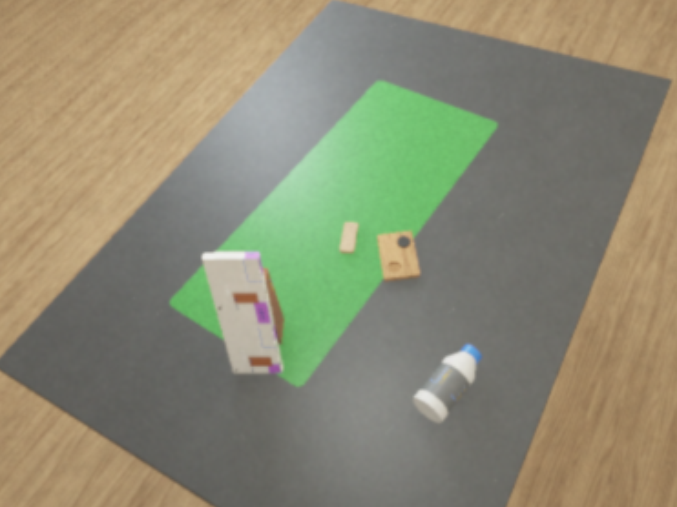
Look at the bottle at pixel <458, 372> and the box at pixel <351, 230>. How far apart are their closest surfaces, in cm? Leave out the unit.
26.8
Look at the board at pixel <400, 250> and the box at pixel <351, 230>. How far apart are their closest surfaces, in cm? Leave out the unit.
3.9
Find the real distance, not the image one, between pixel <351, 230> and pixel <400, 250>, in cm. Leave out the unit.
10.2
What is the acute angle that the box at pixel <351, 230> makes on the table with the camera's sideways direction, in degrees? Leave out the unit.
81
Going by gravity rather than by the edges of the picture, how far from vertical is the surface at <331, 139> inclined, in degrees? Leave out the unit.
89
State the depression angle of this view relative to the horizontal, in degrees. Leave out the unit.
54
